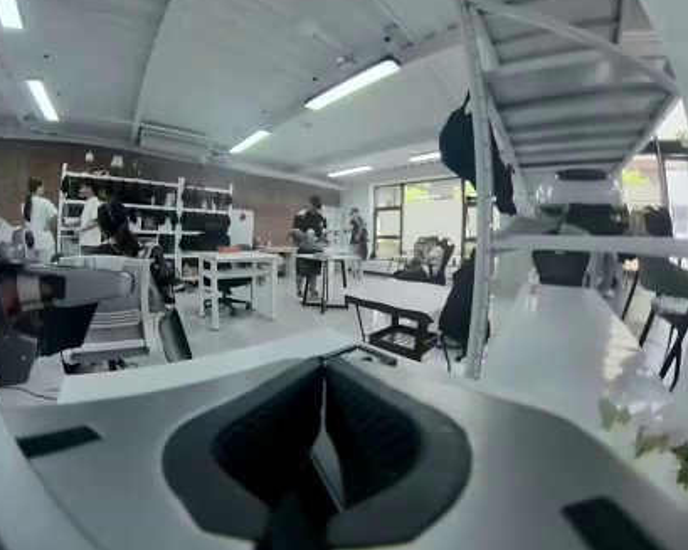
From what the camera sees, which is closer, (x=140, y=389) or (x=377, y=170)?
(x=140, y=389)

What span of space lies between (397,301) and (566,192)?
1040 mm

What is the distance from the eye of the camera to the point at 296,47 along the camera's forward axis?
1890 millimetres

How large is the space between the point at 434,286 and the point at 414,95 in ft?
8.517

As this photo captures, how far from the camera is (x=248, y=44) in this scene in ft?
5.810

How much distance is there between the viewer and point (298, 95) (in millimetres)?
2796

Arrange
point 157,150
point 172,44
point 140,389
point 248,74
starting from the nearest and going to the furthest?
point 140,389 → point 172,44 → point 248,74 → point 157,150

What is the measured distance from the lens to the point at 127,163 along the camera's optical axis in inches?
129.20

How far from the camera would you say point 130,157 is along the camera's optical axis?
10.895ft

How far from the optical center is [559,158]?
3.231ft

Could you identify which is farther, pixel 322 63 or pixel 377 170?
pixel 377 170

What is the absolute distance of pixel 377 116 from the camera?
340.6cm

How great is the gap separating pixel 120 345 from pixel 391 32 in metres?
3.148

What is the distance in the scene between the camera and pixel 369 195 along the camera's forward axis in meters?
4.699

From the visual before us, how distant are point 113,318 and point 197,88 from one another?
303.8 cm

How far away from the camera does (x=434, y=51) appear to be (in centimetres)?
169.7

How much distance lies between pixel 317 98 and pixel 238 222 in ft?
10.233

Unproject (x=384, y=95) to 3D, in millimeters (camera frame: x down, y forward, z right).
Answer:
(-2341, 2787, 564)

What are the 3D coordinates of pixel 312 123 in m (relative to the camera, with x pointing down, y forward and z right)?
(-2.464, 3.634, -0.513)

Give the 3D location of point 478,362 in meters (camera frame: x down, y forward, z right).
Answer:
(0.212, 0.560, 0.314)

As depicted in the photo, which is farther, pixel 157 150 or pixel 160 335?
pixel 157 150

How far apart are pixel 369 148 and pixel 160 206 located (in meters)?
3.933

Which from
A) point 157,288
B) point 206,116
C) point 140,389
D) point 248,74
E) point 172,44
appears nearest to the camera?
point 140,389
